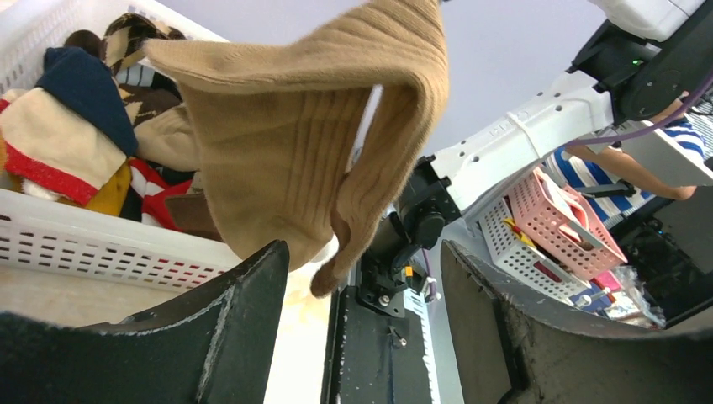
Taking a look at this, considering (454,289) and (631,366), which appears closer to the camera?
(631,366)

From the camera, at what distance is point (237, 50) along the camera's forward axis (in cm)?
11.6

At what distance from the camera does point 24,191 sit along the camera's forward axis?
9.63 inches

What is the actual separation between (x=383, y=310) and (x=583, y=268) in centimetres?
51.1

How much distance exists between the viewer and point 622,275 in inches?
139.95

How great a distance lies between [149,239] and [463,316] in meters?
0.17

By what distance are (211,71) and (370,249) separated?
401mm

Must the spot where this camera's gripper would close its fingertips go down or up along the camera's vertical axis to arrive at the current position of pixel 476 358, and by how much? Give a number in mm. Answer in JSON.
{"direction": "down", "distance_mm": 25}

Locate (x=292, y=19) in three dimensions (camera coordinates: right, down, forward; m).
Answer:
(-0.123, -0.321, 0.635)

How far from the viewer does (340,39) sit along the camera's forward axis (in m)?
0.11

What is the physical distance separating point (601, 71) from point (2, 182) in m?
0.53

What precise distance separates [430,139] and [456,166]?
0.34 metres

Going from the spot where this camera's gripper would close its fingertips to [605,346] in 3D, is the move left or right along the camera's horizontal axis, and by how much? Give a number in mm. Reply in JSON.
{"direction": "right", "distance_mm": 32}

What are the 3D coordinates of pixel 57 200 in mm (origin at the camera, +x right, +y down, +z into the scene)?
(-217, -1, 255)

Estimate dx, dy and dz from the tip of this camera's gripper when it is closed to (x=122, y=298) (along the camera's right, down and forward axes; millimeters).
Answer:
(-182, 54, 124)

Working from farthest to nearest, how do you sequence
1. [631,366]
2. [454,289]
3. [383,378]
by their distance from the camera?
[383,378]
[454,289]
[631,366]

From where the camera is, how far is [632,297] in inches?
131.78

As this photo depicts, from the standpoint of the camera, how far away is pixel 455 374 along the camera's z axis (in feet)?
1.47

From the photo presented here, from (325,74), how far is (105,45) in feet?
1.20

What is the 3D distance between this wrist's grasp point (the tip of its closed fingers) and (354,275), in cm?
32.2

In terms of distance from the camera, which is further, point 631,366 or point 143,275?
point 143,275

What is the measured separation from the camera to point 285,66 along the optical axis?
10.4cm

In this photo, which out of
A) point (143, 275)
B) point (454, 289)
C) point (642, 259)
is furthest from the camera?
point (642, 259)

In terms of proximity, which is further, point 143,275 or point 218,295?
point 143,275

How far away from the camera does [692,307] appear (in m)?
3.44

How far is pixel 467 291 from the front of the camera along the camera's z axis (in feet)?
0.36

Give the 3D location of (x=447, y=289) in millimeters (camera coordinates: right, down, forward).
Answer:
(32, 33, 137)
